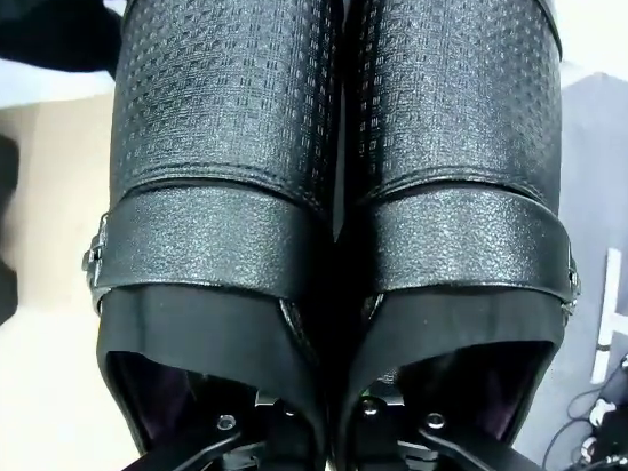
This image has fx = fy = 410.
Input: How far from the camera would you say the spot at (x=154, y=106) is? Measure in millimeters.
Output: around 101 millimeters
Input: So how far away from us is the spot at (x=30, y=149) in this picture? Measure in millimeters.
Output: around 326 millimeters
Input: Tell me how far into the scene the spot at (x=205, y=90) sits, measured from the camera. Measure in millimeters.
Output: around 98 millimeters
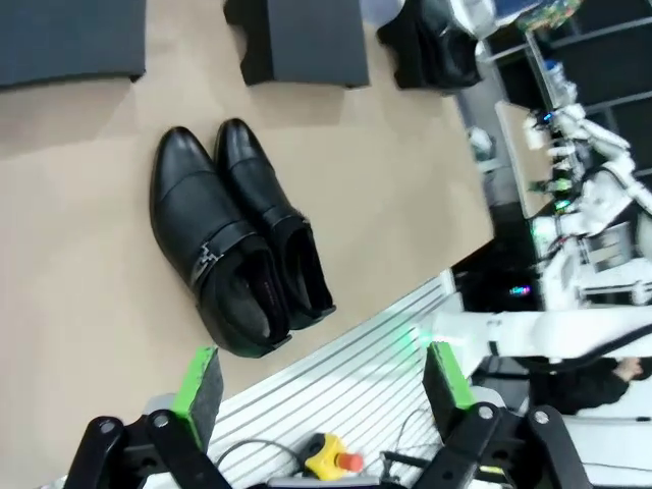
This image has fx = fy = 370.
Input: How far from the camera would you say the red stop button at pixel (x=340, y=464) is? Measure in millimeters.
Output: around 589 millimeters
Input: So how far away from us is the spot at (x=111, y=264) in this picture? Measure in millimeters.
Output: around 348 millimeters
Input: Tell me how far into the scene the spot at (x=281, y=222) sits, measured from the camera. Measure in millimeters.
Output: around 393 millimeters
